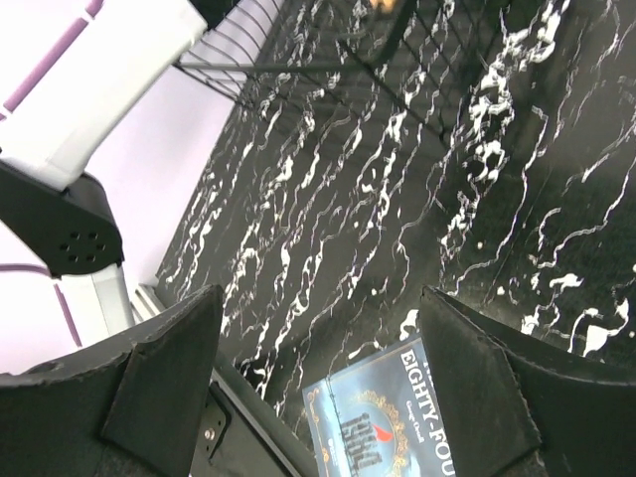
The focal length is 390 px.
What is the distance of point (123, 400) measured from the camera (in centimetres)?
7.7

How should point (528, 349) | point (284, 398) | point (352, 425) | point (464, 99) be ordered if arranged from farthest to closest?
point (284, 398) > point (464, 99) > point (352, 425) > point (528, 349)

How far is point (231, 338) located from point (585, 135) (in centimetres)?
49.9

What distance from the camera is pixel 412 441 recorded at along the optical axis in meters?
0.351

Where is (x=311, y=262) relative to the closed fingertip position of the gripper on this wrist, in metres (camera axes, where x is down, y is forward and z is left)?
(0.007, 0.365, 0.012)

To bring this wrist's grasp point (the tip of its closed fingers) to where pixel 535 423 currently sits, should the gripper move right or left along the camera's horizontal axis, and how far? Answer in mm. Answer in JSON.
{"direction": "right", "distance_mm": 38}

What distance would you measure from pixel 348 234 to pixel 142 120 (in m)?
0.451

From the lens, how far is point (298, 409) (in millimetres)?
465

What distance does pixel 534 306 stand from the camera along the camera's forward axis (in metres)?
0.334

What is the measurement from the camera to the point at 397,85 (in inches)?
19.72

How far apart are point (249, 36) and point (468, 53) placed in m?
0.464

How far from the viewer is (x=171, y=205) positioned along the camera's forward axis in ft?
2.547

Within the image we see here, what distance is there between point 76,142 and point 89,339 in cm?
22.3

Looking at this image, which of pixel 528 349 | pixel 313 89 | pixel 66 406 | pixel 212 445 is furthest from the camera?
pixel 313 89

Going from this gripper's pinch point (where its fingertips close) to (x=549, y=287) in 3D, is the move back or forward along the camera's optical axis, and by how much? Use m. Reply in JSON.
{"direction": "forward", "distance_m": 0.182}

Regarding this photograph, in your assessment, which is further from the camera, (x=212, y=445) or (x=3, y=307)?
(x=3, y=307)

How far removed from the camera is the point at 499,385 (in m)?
0.079

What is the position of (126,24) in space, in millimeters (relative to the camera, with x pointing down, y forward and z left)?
(-157, 276, 140)

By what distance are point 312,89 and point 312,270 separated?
295mm

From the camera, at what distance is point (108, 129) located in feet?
1.020

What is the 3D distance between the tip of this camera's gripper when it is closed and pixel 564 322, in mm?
266

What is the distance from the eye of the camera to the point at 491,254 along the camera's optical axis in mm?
369

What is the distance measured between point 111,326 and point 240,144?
0.397m

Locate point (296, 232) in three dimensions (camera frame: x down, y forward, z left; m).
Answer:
(-0.015, 0.548, 0.035)

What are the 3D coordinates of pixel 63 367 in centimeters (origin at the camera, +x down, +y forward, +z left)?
(2.4, 7.4, 5.0)

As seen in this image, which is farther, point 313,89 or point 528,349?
point 313,89
